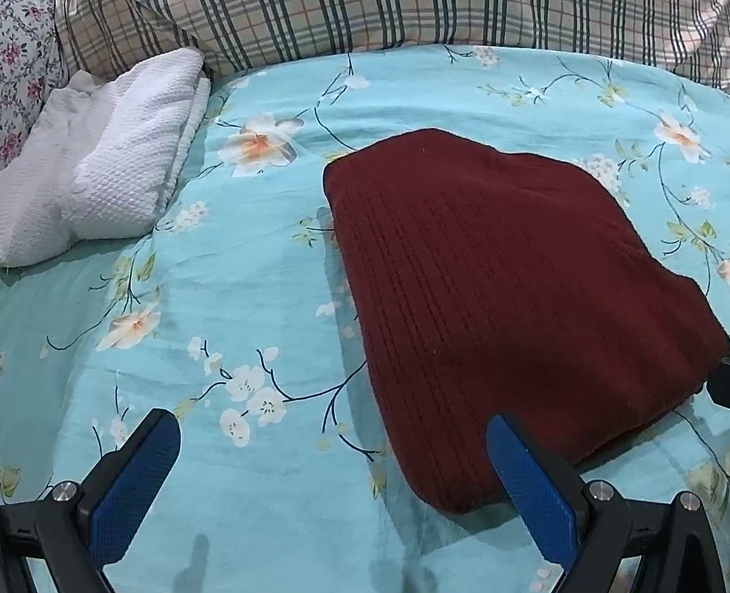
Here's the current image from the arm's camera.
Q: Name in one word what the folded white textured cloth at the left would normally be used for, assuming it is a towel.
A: Drying
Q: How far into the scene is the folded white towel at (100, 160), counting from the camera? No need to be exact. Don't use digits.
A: Twelve inches.
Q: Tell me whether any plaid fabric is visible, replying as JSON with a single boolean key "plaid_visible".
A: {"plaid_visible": true}
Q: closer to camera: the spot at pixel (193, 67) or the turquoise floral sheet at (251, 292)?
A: The turquoise floral sheet at (251, 292).
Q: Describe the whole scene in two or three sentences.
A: A folded dark red knitted fabric item lies on a light blue sheet printed with flowers and branches. A folded white textured cloth sits at the upper left, and plaid fabric runs along the top. Two black gripper fingers with blue pads reach in from the bottom of the view.
